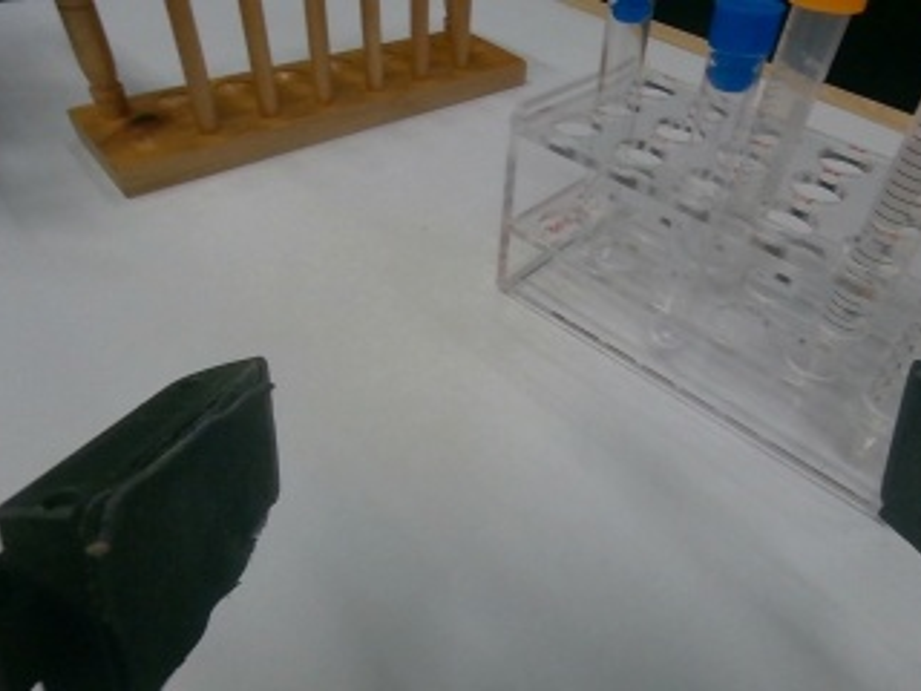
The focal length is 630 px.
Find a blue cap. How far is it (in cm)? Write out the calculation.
Location: (732, 73)
Endpoints: (713, 43), (774, 47)
Span in the image = √((774 − 713)² + (47 − 43)²) = 61 px
Actual span ≈ 1.5 cm
Distance from the camera = focal length × actual span ÷ span in the image = 630 × 1.5 ÷ 61 = 15.5 cm
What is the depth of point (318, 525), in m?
0.169
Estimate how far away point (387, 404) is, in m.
0.201
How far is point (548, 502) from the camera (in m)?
0.180
